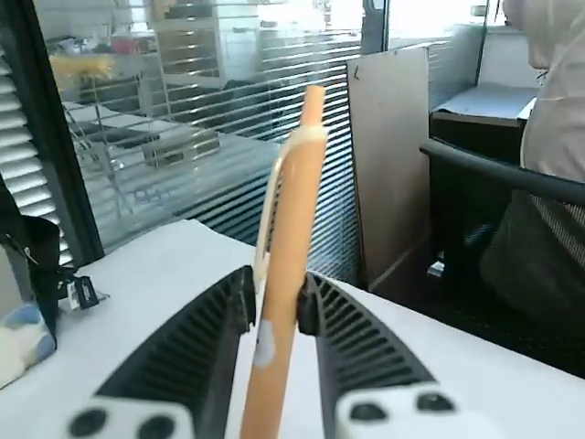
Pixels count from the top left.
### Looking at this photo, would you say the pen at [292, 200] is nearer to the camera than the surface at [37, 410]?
Yes

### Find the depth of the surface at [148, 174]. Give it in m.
0.676 meters, roughly.

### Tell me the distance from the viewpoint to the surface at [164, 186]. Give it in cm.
Roughly 70.6 centimeters from the viewpoint.

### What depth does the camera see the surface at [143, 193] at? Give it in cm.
67.8 centimeters or so.

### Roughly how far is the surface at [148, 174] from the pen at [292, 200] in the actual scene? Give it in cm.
It comes to 61.1 centimeters.

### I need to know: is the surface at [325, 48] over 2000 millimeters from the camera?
No

